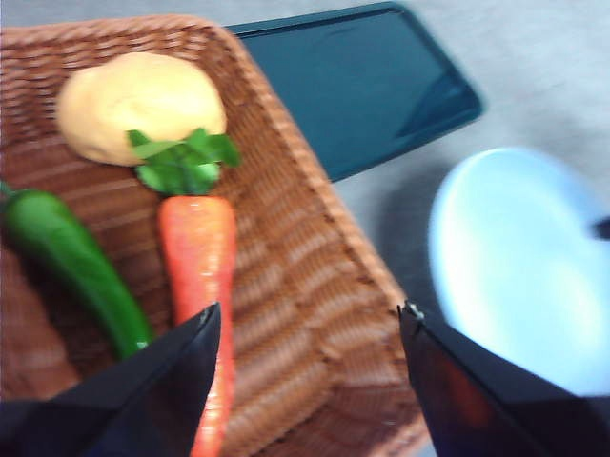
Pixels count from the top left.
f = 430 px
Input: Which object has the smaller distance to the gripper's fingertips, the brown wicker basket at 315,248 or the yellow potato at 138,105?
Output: brown wicker basket
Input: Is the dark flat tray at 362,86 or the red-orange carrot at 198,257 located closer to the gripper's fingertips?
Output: red-orange carrot
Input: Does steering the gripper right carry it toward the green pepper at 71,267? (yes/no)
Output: no
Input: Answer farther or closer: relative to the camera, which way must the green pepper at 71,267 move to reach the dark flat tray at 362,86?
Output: farther
